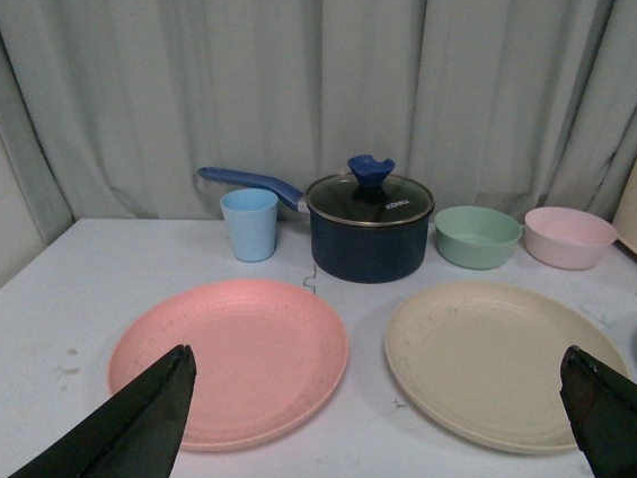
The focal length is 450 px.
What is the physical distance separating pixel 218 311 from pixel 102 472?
18.27 inches

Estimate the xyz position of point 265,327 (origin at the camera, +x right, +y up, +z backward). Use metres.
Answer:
(-0.059, -0.099, -0.499)

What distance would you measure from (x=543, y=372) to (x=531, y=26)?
0.412m

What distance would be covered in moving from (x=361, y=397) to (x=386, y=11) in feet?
1.452

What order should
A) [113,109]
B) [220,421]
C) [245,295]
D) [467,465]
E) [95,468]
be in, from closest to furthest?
[95,468]
[467,465]
[220,421]
[245,295]
[113,109]

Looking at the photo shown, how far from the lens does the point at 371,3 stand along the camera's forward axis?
1.774ft

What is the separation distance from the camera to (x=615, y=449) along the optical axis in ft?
0.264

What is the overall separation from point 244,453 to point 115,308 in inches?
10.68

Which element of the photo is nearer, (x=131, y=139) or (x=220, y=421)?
(x=220, y=421)

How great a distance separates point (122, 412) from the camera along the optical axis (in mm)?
76

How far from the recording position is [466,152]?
0.631 meters

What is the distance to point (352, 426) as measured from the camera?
1.270 feet

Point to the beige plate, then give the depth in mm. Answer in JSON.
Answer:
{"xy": [497, 362], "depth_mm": 441}

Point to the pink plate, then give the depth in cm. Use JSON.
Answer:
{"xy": [232, 355], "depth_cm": 46.1}

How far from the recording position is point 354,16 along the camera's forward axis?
1.801 feet

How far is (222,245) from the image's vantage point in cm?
66.8

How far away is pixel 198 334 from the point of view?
0.490 metres

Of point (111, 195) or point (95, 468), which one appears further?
point (111, 195)

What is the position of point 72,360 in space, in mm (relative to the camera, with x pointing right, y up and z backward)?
(-257, -127, -468)
